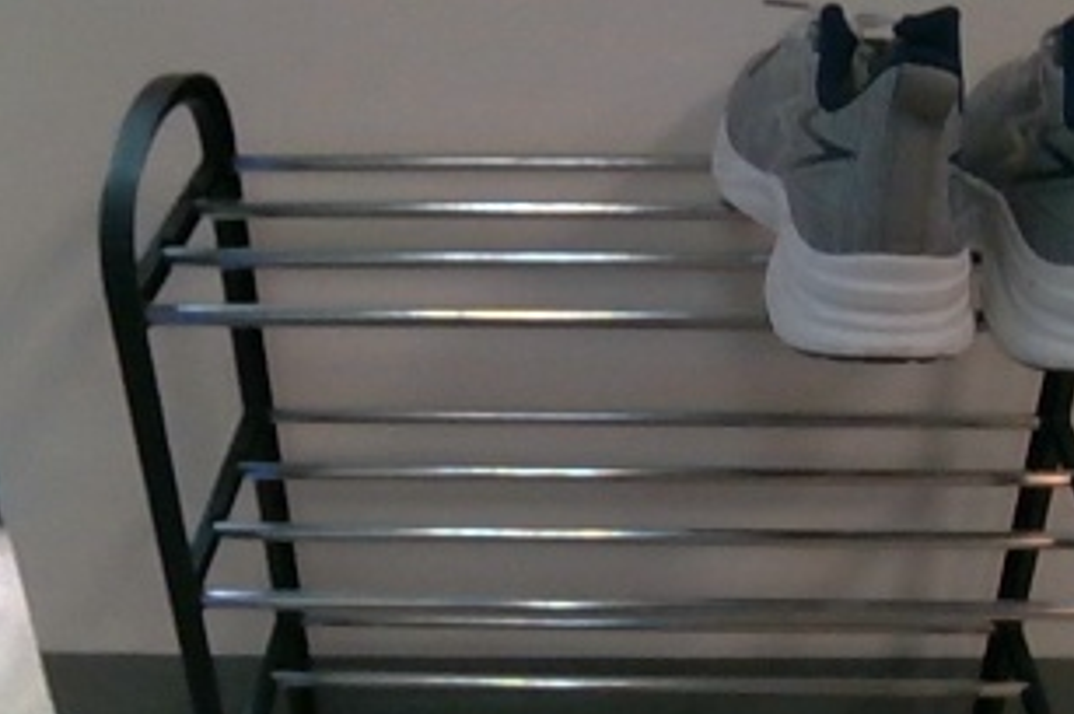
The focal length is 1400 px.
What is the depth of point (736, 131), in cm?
62.5
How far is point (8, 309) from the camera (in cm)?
74.1
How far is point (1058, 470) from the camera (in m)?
0.77
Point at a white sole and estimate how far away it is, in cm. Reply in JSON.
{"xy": [900, 306], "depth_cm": 53.3}
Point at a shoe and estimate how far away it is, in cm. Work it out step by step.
Position in the image: (841, 131)
Edge pixels: (832, 8), (850, 354)
Size in the image = √((850 − 832)² + (354 − 8)²) = 346 px
Actual size ≈ 14.0 cm
Distance from the camera = focal length × actual size / size in the image = 1400 × 14.0 / 346 = 56.6 cm
